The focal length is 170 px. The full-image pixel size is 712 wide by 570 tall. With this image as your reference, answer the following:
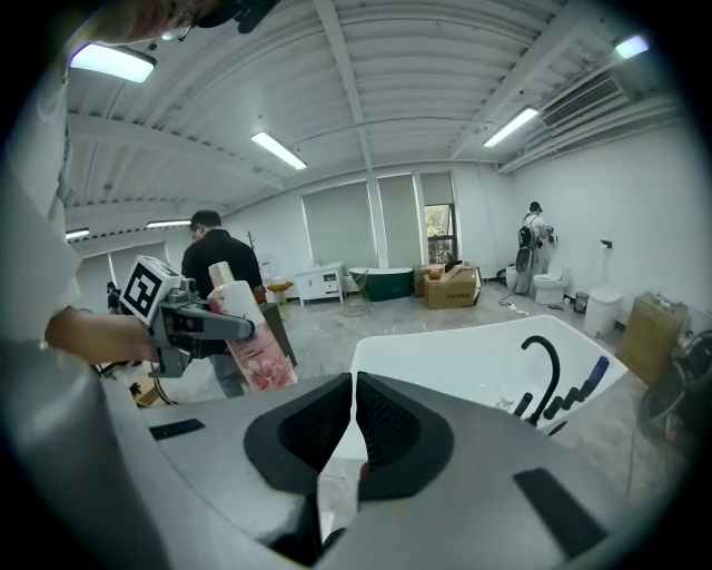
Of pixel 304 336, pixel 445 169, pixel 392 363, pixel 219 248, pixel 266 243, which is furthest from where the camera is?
pixel 266 243

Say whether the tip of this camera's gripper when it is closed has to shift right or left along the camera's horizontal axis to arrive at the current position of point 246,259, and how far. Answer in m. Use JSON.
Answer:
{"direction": "left", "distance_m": 0.705}

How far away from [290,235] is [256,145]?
2.216 metres

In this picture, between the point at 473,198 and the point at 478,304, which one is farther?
the point at 473,198

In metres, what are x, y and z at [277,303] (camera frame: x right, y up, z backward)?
(-2.014, -0.452, -4.016)

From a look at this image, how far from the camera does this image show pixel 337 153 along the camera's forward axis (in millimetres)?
2675

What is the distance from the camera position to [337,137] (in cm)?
217.3

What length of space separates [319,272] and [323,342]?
1695 mm

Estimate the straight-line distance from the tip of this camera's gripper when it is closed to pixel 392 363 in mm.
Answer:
1114

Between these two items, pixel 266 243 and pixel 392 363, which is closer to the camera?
pixel 392 363

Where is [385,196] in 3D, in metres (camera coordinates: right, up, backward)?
(0.647, 2.019, -3.512)

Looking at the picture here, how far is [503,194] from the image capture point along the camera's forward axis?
116.81 inches

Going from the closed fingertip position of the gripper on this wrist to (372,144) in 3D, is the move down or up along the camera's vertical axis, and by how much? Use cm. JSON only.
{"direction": "up", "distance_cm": 263.7}

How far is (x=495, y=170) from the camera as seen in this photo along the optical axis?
281.8cm

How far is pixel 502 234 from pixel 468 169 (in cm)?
173.2

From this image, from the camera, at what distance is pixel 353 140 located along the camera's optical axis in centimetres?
233.9

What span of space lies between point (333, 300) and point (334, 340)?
167.1 centimetres

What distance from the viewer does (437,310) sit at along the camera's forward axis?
2.624 m

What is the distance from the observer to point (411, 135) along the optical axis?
2.283 m

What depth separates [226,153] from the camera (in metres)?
1.719

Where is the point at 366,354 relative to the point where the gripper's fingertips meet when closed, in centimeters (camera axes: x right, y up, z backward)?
(6.8, -38.2, -90.6)

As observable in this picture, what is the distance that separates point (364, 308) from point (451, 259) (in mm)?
1925

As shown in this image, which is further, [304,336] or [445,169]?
[445,169]

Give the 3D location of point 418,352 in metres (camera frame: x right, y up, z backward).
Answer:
(0.409, -0.441, -1.029)

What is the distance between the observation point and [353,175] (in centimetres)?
338.1

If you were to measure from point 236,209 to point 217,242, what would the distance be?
158.65 inches

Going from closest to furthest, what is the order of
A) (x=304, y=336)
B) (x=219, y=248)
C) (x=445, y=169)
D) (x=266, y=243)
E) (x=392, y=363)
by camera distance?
1. (x=219, y=248)
2. (x=392, y=363)
3. (x=304, y=336)
4. (x=445, y=169)
5. (x=266, y=243)
